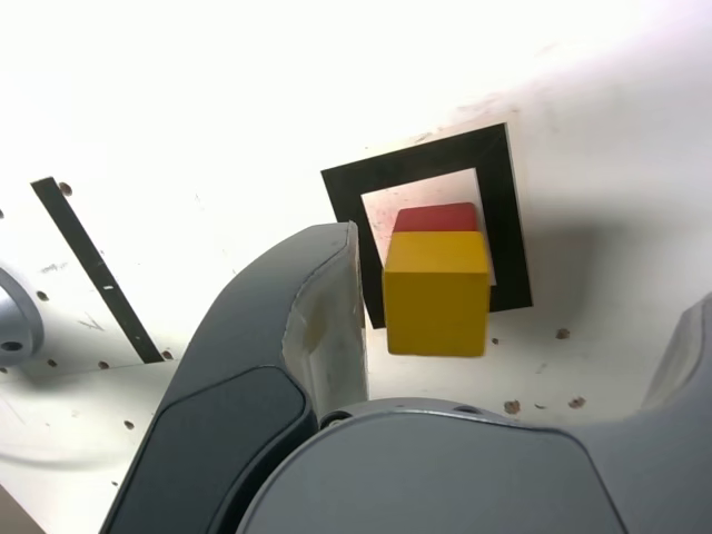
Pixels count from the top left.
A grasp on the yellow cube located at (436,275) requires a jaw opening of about 40 millimetres.
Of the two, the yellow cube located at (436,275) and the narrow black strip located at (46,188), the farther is the narrow black strip.
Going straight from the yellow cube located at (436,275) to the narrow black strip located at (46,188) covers 261 millimetres.
